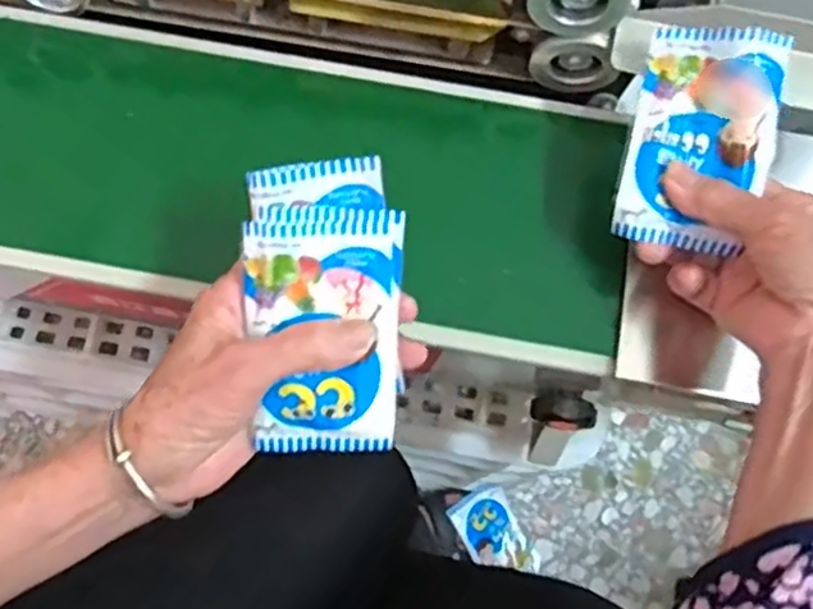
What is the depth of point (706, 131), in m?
0.378
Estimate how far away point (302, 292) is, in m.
0.346
